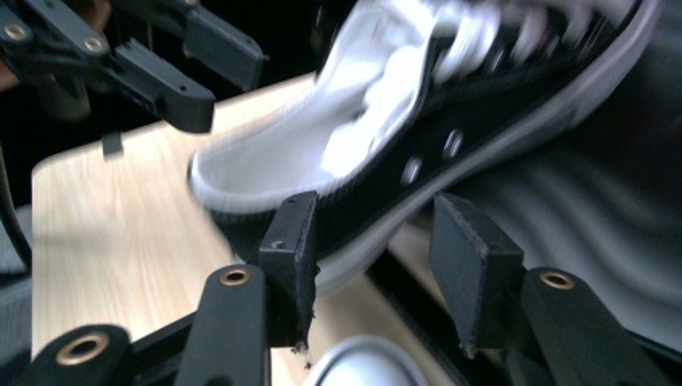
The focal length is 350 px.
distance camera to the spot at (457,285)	8 cm
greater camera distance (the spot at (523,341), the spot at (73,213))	the spot at (73,213)
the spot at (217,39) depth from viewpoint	17 cm
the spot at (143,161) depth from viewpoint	40 cm
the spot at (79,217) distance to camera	35 cm
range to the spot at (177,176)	38 cm
